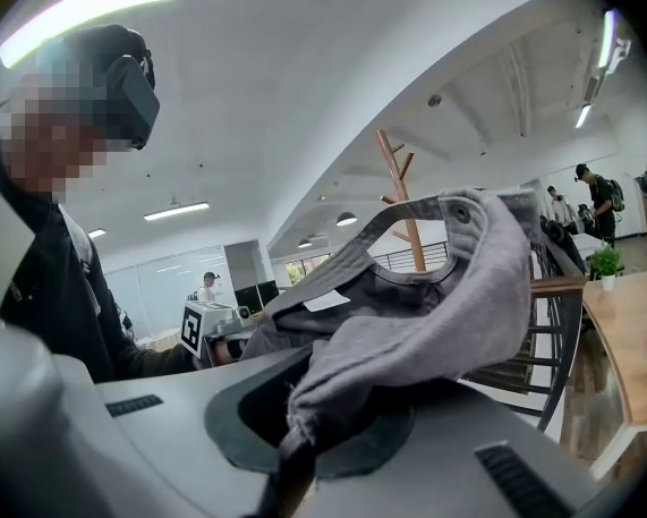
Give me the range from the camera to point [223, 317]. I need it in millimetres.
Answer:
204 millimetres
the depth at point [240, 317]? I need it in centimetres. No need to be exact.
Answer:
22 centimetres
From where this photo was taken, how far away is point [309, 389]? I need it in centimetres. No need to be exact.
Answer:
7 centimetres
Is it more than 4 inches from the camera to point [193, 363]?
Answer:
Yes
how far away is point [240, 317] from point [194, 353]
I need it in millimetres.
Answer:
85 millimetres
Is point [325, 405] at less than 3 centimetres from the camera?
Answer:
No
